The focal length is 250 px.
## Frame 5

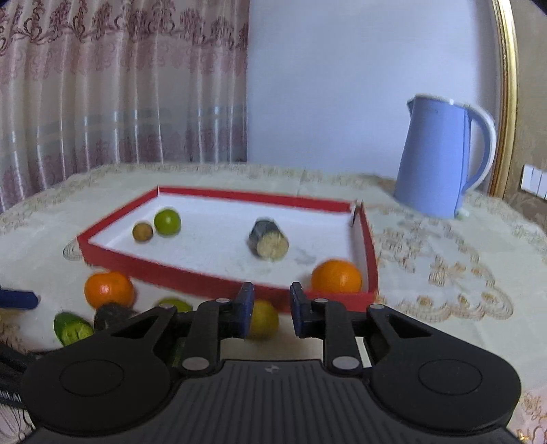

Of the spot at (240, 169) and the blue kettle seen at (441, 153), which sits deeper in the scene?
The spot at (240, 169).
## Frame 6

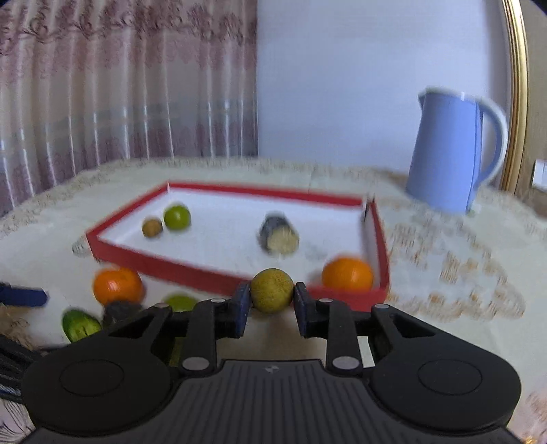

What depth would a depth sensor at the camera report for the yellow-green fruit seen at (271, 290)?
About 13.1 cm.
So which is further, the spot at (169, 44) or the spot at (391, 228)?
The spot at (169, 44).
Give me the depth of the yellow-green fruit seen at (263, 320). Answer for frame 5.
About 17.3 cm.
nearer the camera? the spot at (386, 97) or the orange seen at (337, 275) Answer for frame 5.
The orange seen at (337, 275).
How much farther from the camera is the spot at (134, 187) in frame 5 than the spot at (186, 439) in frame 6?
47.0 cm.
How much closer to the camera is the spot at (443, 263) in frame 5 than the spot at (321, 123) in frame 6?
85.0 cm.
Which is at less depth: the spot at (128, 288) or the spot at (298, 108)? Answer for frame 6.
The spot at (128, 288).
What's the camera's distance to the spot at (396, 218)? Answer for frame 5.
About 40.4 cm.
